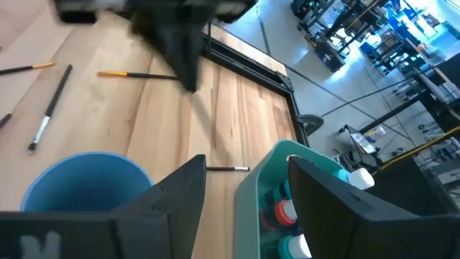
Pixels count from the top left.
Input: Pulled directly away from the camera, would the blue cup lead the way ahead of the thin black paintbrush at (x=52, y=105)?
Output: No
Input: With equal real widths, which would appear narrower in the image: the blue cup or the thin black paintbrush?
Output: The thin black paintbrush
